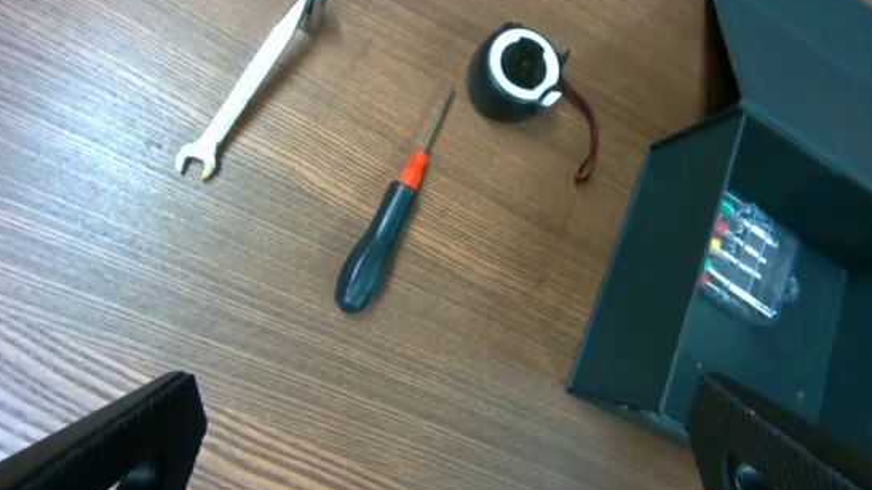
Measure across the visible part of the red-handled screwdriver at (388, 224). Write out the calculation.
True size ~ 14.8 cm
Edge pixels: (345, 311), (453, 95)
Apparent size = sqrt((453 - 345)**2 + (311 - 95)**2) = 241 px
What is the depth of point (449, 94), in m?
0.328
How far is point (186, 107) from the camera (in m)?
0.280
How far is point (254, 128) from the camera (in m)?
0.289
